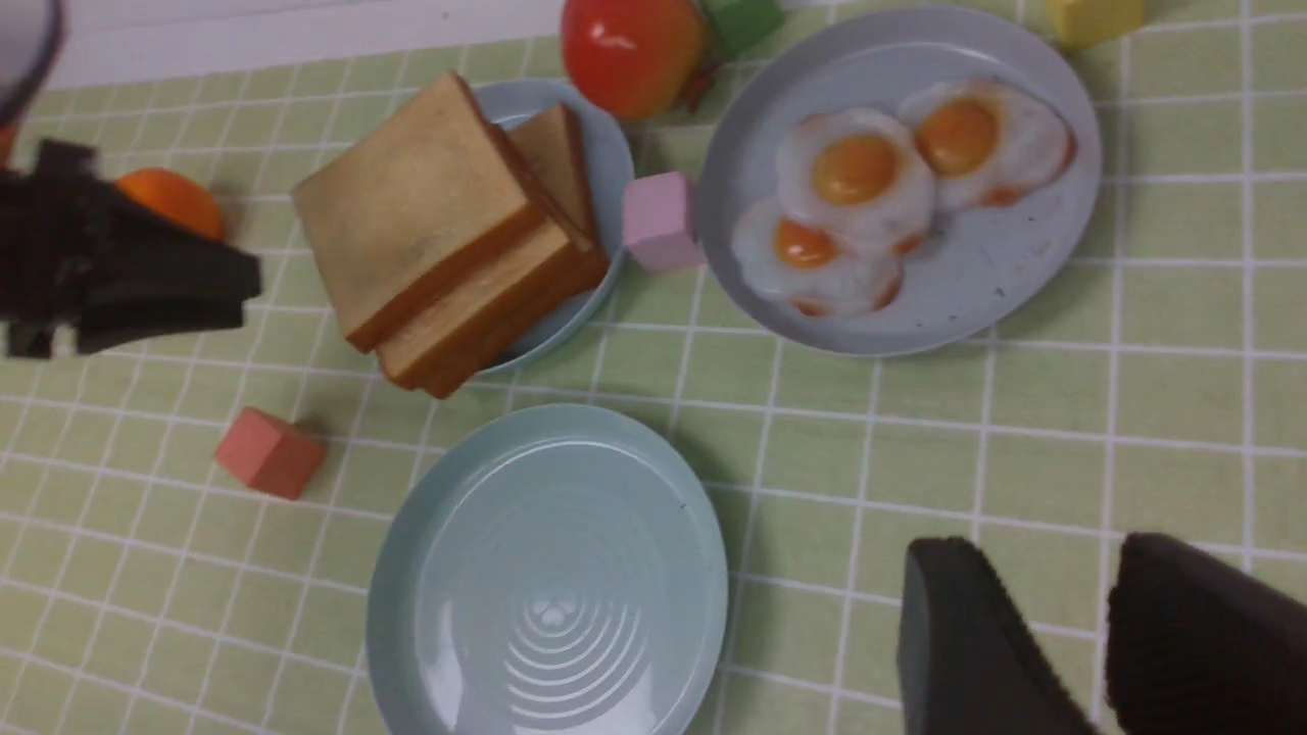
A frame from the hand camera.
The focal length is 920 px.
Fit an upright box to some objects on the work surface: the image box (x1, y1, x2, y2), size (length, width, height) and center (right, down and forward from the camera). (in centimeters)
1. gray plate: [696, 7, 1103, 356], [18.4, 18.2, 1.8], [11.3, -9.2, 45.3] cm
2. pink cube: [623, 172, 705, 271], [3.6, 3.5, 3.8], [0.9, -7.3, 48.1] cm
3. pink cube: [213, 406, 327, 500], [3.9, 3.9, 3.7], [-21.5, 4.9, 53.4] cm

